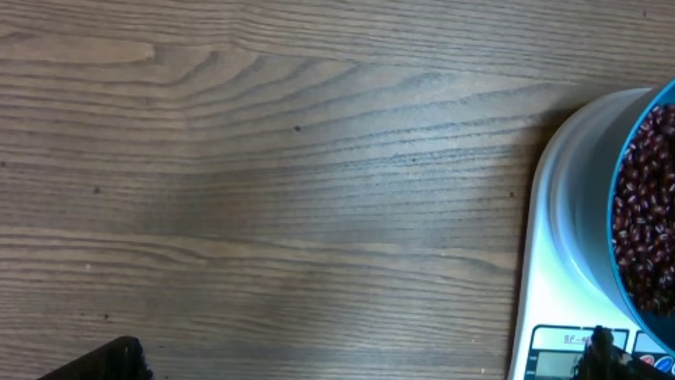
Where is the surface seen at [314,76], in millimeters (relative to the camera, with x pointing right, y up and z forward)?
(-15, 74, 304)

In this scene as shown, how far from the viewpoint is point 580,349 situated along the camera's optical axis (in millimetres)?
292

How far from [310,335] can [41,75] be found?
0.786 ft

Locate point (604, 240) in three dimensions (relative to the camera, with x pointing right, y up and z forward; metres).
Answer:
(0.129, -0.024, 0.209)

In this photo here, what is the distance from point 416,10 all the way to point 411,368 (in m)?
0.243

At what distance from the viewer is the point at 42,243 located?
0.993 feet

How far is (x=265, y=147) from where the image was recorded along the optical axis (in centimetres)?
30.4

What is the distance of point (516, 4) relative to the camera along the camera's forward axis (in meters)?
0.306

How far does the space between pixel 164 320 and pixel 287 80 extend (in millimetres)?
177

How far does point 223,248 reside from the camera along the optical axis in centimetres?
30.5

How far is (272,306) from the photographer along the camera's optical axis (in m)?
0.306

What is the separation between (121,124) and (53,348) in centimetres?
15.2

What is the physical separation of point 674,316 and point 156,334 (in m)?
0.329

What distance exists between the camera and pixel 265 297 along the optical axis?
306mm

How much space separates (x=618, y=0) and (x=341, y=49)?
0.199 m

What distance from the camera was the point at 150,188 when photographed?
30.3 cm

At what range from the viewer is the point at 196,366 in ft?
1.003

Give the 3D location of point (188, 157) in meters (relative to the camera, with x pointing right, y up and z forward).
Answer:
(-0.096, 0.021, 0.303)
